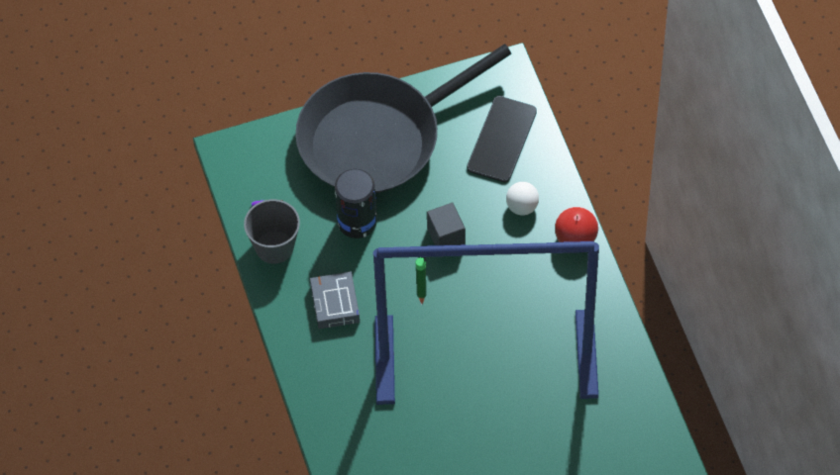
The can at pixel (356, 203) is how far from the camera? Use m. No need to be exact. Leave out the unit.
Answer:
4.8
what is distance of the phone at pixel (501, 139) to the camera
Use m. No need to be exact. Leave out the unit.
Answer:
5.0
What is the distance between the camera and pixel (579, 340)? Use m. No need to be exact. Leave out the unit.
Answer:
4.8
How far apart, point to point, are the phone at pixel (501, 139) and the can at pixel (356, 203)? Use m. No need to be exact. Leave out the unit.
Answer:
0.3
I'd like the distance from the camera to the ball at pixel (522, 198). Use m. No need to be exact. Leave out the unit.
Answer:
4.9
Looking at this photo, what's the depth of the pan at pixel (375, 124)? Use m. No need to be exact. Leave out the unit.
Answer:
5.0
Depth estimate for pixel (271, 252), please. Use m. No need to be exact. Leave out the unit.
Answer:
4.8
